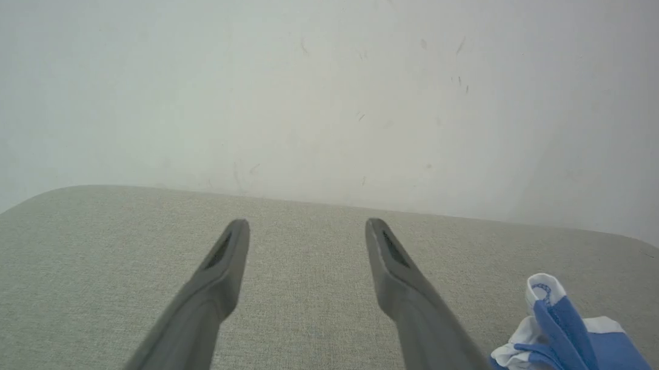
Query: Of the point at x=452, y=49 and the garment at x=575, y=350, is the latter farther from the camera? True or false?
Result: False
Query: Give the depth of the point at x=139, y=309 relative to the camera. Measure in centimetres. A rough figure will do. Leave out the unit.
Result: 24
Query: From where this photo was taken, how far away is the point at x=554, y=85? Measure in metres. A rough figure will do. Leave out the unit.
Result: 0.56
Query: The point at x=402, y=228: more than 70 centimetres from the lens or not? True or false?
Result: False
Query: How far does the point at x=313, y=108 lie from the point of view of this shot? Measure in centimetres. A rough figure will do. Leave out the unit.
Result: 57
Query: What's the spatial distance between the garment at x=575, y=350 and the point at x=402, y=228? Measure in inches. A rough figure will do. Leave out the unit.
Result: 11
